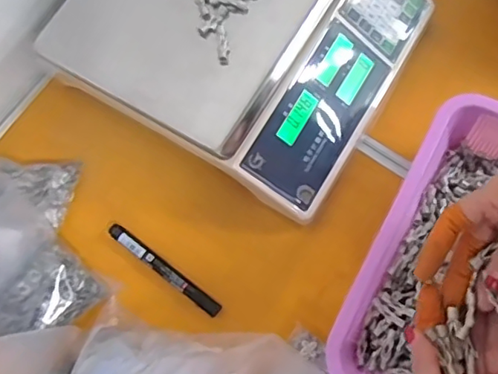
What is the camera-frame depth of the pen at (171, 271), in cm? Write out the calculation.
Edges: (110, 227), (218, 312)
Physical span across the line of sight ≈ 14.0 cm
Apparent span = sqrt((218 - 110)^2 + (312 - 227)^2) = 137 px
Focal length ≈ 550 px
Distance = focal length * physical span / apparent span = 550 * 14.0 / 137 = 56.2 cm
